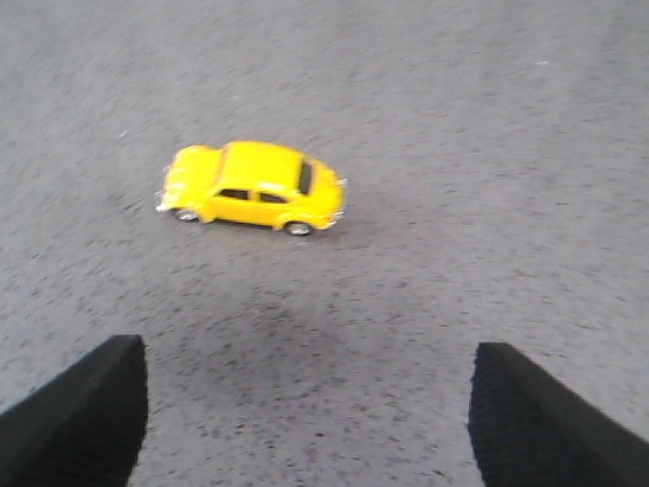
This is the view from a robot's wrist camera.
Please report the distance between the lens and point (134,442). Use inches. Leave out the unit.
4.3

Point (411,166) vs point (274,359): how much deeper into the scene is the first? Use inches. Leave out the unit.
2.8

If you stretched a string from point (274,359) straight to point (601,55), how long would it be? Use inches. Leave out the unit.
13.0

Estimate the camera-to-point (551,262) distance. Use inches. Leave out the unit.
13.6

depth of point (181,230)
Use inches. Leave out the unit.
13.8

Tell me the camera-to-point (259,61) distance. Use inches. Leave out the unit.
16.9

